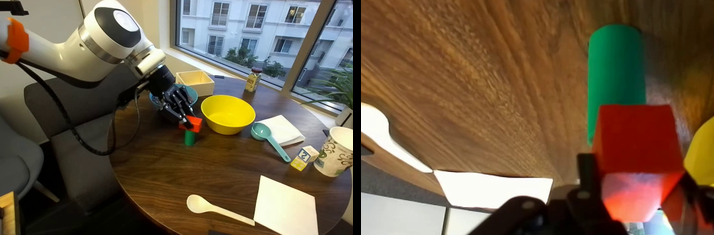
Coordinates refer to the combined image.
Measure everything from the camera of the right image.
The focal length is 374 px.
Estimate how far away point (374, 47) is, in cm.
21.7
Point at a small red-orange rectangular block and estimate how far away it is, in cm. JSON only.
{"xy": [639, 141], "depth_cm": 14.0}
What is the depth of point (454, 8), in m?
0.19
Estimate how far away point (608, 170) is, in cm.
13.4
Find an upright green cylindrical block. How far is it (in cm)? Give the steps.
Pixel: (615, 71)
Opposite edges: (587, 85), (645, 85)
Size in the image = 645 - 587 = 58 px
Physical size ≈ 2.8 cm
Distance = focal length * physical size / size in the image = 374 * 2.8 / 58 = 18.1 cm
